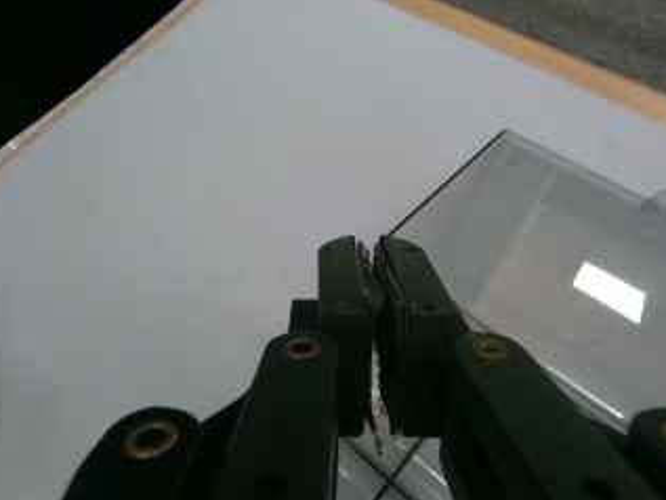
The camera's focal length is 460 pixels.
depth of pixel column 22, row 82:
99.4 centimeters
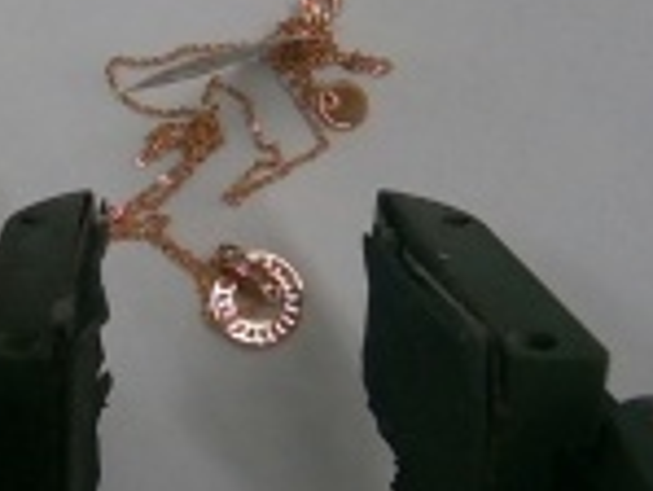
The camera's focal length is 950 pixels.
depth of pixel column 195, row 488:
12.5 centimeters
